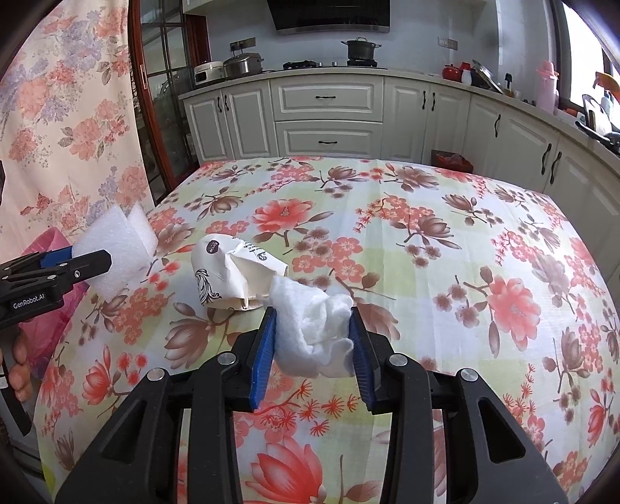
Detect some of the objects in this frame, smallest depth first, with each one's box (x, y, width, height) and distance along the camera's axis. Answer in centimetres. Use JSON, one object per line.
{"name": "silver rice cooker", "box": [224, 53, 40, 26], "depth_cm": 128.0}
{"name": "black gas stove", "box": [283, 60, 35, 10], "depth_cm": 128.8}
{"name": "silver rice cooker", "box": [194, 61, 31, 25], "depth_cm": 137.0}

